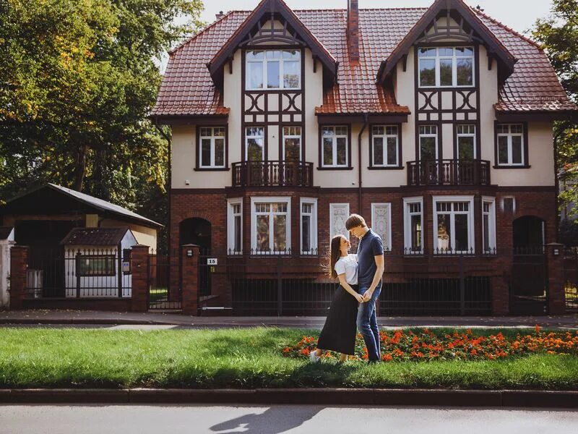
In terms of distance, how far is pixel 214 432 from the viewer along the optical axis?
6.21 metres

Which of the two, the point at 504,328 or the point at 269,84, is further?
the point at 269,84

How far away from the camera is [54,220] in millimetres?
26891

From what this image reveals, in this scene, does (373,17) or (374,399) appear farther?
(373,17)

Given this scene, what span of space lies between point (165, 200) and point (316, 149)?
24920 millimetres

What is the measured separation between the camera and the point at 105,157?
35.6 metres

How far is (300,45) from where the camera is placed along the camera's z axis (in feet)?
85.7

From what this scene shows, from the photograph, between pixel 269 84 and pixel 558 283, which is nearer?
pixel 558 283

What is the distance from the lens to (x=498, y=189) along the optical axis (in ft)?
84.4

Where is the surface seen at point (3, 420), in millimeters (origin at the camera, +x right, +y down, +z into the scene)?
(-2898, 2068, 6684)

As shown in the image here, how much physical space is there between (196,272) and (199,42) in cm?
1374

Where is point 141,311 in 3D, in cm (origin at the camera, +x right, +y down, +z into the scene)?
(-452, 288, 2011)

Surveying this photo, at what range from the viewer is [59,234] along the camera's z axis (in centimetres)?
2705

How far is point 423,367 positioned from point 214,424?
2935 millimetres

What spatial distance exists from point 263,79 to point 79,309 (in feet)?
38.1

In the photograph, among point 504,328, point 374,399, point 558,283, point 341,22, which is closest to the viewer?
point 374,399

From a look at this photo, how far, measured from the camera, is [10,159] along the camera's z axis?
91.9 feet

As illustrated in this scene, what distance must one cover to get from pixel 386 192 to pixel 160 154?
507 inches

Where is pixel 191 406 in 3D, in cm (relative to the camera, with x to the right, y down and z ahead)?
(-108, 210, 729)

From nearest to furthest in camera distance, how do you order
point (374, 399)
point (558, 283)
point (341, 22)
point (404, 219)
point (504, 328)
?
point (374, 399) < point (504, 328) < point (558, 283) < point (404, 219) < point (341, 22)

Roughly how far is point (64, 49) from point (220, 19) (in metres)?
10.7

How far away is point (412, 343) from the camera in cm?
1049

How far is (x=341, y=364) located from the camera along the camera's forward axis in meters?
8.28
